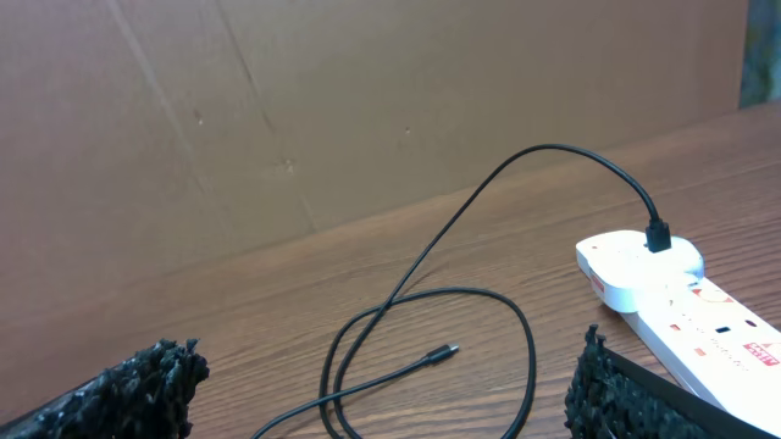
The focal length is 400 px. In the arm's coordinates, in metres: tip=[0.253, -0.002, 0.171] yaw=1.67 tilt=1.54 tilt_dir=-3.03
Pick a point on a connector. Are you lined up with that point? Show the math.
Connector: at (657, 231)
Where the gripper would land if lowered straight down: below the picture
Offset right in the picture ≈ 0.162 m
Offset up in the picture ≈ 0.176 m
Picture right, in the arm's axes = (cos(yaw), sin(yaw)) = (cos(1.67), sin(1.67)) = (-0.099, 0.995)
Picture up, in the arm's axes = (-sin(yaw), cos(yaw)) = (-0.995, -0.099)
Move = offset right · picture right + offset up · picture up = 0.162 · (-0.099, 0.995) + 0.176 · (-0.995, -0.099) = (-0.191, 0.144) m
Target = tip + move = (0.253, -0.002) + (-0.191, 0.144) = (0.062, 0.142) m
Distance to move = √((-0.191)² + 0.144²) = 0.239 m
Lined up (within 0.02 m)? 0.239 ≥ 0.02, so no
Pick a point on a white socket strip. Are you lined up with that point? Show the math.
White socket strip: at (709, 339)
Where the gripper would land if lowered straight down: below the picture
Offset right in the picture ≈ 0.162 m
Offset up in the picture ≈ 0.121 m
Picture right, in the arm's axes = (cos(yaw), sin(yaw)) = (cos(1.67), sin(1.67)) = (-0.099, 0.995)
Picture up, in the arm's axes = (-sin(yaw), cos(yaw)) = (-0.995, -0.099)
Move = offset right · picture right + offset up · picture up = 0.162 · (-0.099, 0.995) + 0.121 · (-0.995, -0.099) = (-0.136, 0.149) m
Target = tip + move = (0.253, -0.002) + (-0.136, 0.149) = (0.117, 0.147) m
Distance to move = √((-0.136)² + 0.149²) = 0.202 m
Lined up (within 0.02 m)? 0.202 ≥ 0.02, so no
